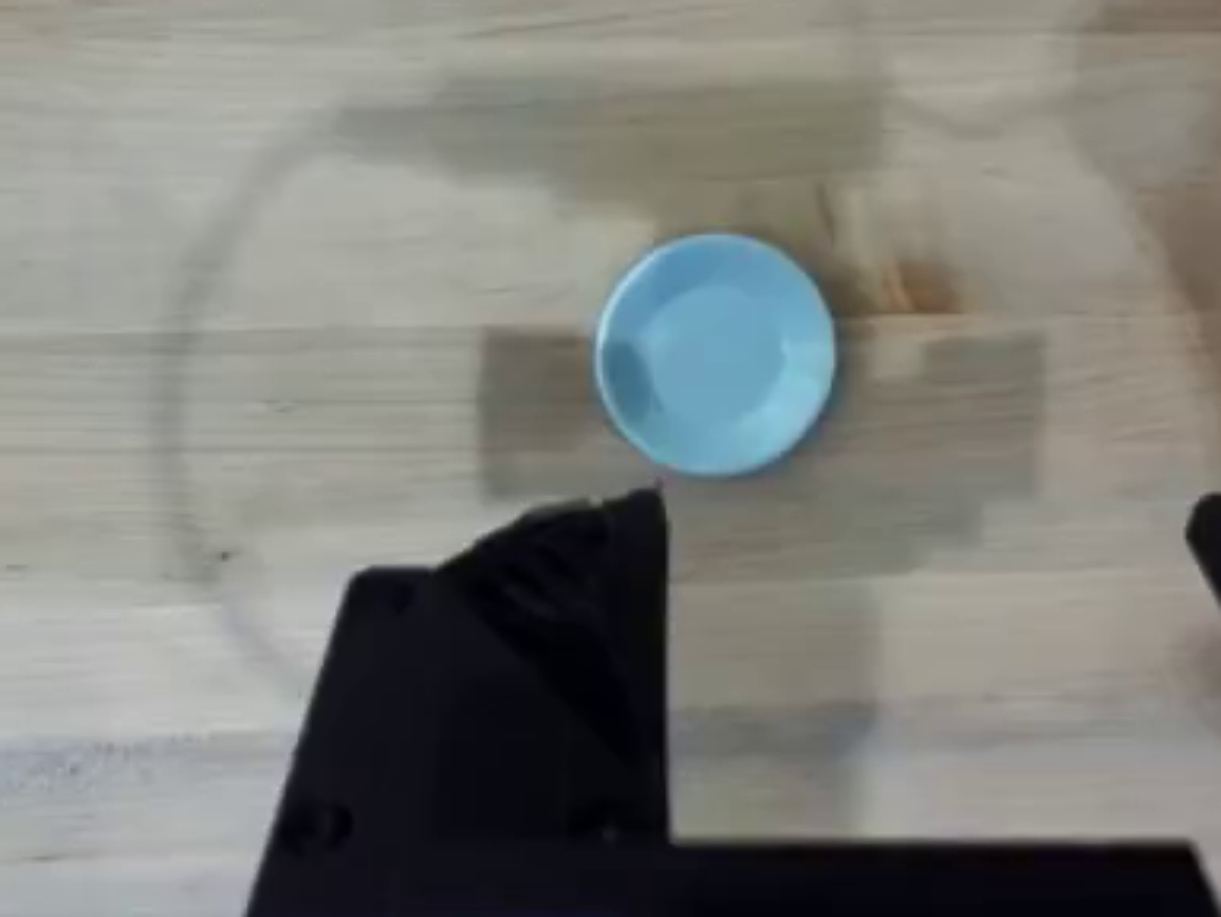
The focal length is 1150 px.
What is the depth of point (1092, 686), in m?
0.422
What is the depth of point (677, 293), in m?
0.381
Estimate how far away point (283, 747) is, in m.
0.404
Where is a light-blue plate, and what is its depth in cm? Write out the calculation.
Pixel: (718, 356)
Edges: (591, 356), (838, 356)
Size in the image = 838 − 591 = 247 px
Real size ≈ 8.2 cm
Depth = focal length × real size ÷ size in the image = 1150 × 8.2 ÷ 247 = 38.2 cm
